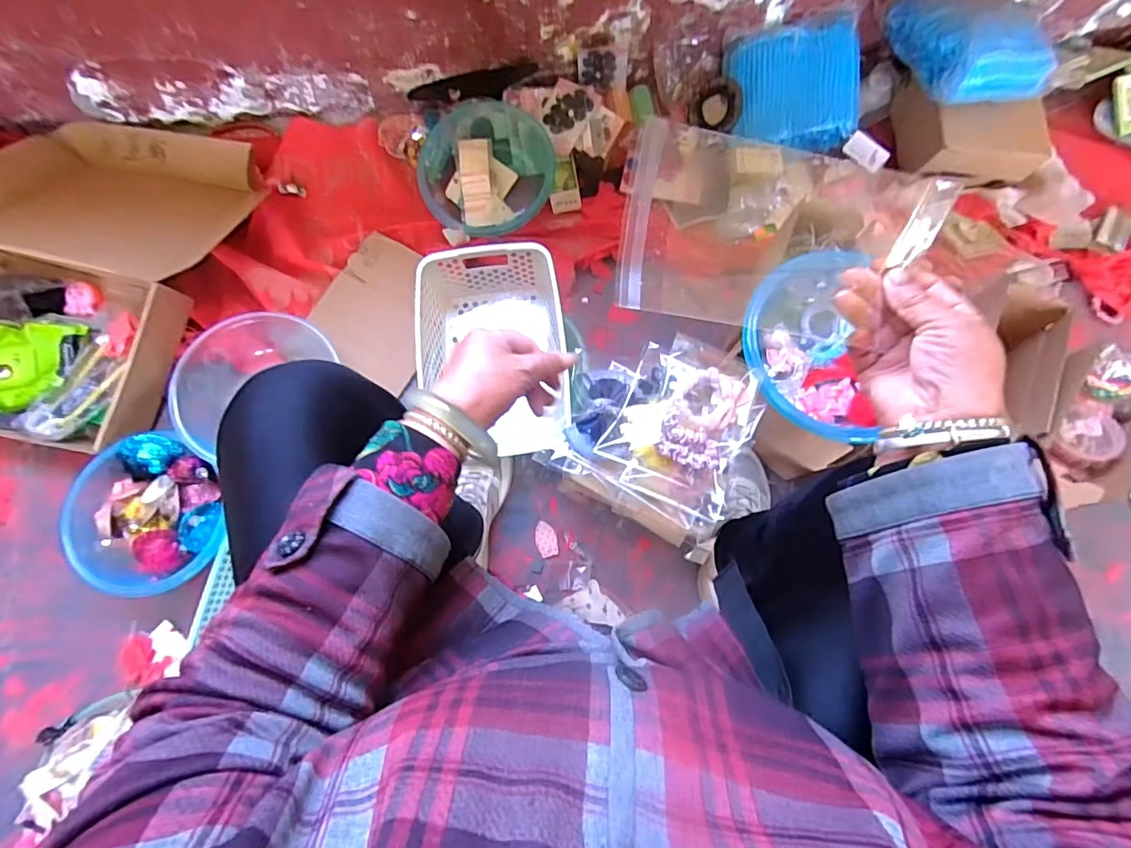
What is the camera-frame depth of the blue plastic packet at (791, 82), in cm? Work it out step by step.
Edges: (824, 14), (823, 152)
True size parallel to the image plane: about 24.3 cm
Size in the image = sqrt((824 - 823)^2 + (152 - 14)^2) = 138 px
Focal length: about 520 px
Distance from the camera = focal length * true size / size in the image = 520 * 24.3 / 138 = 91.6 cm
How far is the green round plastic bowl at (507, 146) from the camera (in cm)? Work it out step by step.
Edges: (416, 168), (555, 168)
True size parallel to the image plane: about 23.9 cm
Size in the image = 555 - 416 = 139 px
Distance from the camera = focal length * true size / size in the image = 520 * 23.9 / 139 = 89.4 cm
